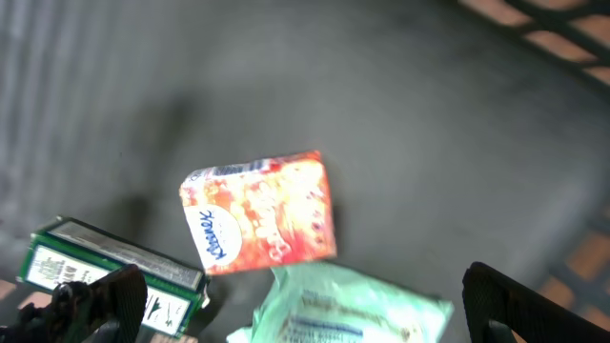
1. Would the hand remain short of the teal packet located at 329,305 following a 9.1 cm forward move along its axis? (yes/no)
no
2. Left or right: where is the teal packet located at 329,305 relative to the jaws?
right
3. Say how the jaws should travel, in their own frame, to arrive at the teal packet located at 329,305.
right: 1.4 cm; down: 7.9 cm; forward: 5.9 cm
